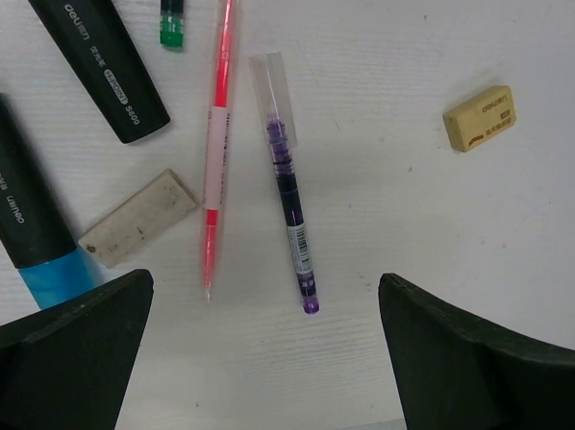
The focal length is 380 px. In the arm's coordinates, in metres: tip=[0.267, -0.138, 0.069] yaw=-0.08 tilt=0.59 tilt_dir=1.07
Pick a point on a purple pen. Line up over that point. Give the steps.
Purple pen: at (266, 67)
Spot straight below the gripper: (239, 233)
Error right in the image ≈ 0.014 m
Error up in the image ≈ 0.081 m
Image right, in the arm's axes = (cos(yaw), sin(yaw)) = (cos(-0.08), sin(-0.08)) = (0.997, -0.080)
Image up, in the arm's axes = (-sin(yaw), cos(yaw)) = (0.080, 0.997)
Move = error right × image right + error up × image up = 0.014 × (0.997, -0.080) + 0.081 × (0.080, 0.997) = (0.020, 0.080) m
Target = tip + move = (0.267, -0.138) + (0.020, 0.080) = (0.287, -0.058) m
Distance to move = √(0.020² + 0.080²) = 0.082 m
Lined up before the move (within 0.02 m)? 0.082 ≥ 0.02, so no
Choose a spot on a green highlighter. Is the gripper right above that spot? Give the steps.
Green highlighter: at (170, 21)
Spot straight below the gripper: (239, 233)
Error right in the image ≈ -0.027 m
Error up in the image ≈ 0.097 m
Image right, in the arm's axes = (cos(yaw), sin(yaw)) = (cos(-0.08), sin(-0.08)) = (0.997, -0.080)
Image up, in the arm's axes = (-sin(yaw), cos(yaw)) = (0.080, 0.997)
Move = error right × image right + error up × image up = -0.027 × (0.997, -0.080) + 0.097 × (0.080, 0.997) = (-0.019, 0.099) m
Target = tip + move = (0.267, -0.138) + (-0.019, 0.099) = (0.248, -0.039) m
Distance to move = √((-0.019)² + 0.099²) = 0.101 m
Lined up (within 0.02 m)? 0.101 ≥ 0.02, so no
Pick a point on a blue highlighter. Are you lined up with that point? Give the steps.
Blue highlighter: at (10, 187)
Spot straight below the gripper: (239, 233)
Error right in the image ≈ -0.097 m
Error up in the image ≈ 0.032 m
Image right, in the arm's axes = (cos(yaw), sin(yaw)) = (cos(-0.08), sin(-0.08)) = (0.997, -0.080)
Image up, in the arm's axes = (-sin(yaw), cos(yaw)) = (0.080, 0.997)
Move = error right × image right + error up × image up = -0.097 × (0.997, -0.080) + 0.032 × (0.080, 0.997) = (-0.094, 0.040) m
Target = tip + move = (0.267, -0.138) + (-0.094, 0.040) = (0.173, -0.098) m
Distance to move = √((-0.094)² + 0.040²) = 0.102 m
Lined up (within 0.02 m)? 0.102 ≥ 0.02, so no
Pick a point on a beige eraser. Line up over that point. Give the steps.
Beige eraser: at (483, 117)
Spot straight below the gripper: (239, 233)
Error right in the image ≈ 0.125 m
Error up in the image ≈ 0.059 m
Image right, in the arm's axes = (cos(yaw), sin(yaw)) = (cos(-0.08), sin(-0.08)) = (0.997, -0.080)
Image up, in the arm's axes = (-sin(yaw), cos(yaw)) = (0.080, 0.997)
Move = error right × image right + error up × image up = 0.125 × (0.997, -0.080) + 0.059 × (0.080, 0.997) = (0.129, 0.049) m
Target = tip + move = (0.267, -0.138) + (0.129, 0.049) = (0.396, -0.089) m
Distance to move = √(0.129² + 0.049²) = 0.138 m
Lined up before the move (within 0.02 m)? 0.138 ≥ 0.02, so no
